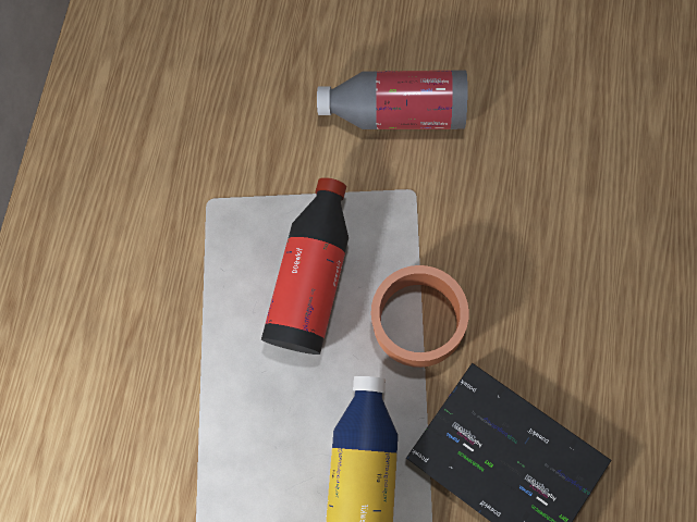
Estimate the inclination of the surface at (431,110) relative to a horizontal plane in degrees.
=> approx. 48 deg
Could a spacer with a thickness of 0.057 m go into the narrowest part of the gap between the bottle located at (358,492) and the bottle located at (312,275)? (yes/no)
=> no
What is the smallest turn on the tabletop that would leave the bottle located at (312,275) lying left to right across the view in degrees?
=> approx. 77 deg
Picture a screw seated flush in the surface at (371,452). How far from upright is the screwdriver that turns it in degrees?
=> approx. 16 deg
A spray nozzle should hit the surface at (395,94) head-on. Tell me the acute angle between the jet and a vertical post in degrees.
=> approx. 15 deg
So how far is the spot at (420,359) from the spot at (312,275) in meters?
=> approx. 0.129 m
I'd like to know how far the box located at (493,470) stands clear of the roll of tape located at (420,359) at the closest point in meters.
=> approx. 0.021 m
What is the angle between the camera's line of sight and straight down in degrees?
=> approx. 16 deg
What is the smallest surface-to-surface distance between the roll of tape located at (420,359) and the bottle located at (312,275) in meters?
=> approx. 0.039 m
